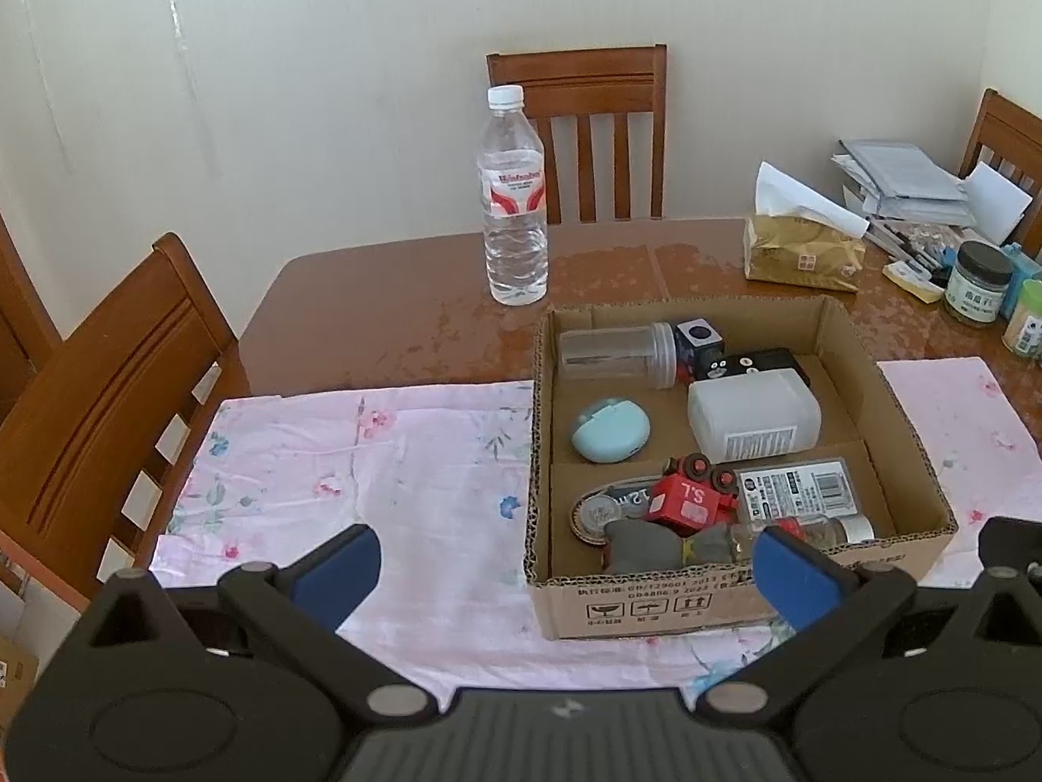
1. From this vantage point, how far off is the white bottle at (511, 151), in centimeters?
roughly 49 cm
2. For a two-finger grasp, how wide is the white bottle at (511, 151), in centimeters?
roughly 6 cm
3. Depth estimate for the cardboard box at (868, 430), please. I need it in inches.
roughly 16 in
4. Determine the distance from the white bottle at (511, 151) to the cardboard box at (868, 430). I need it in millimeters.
roughly 384 mm
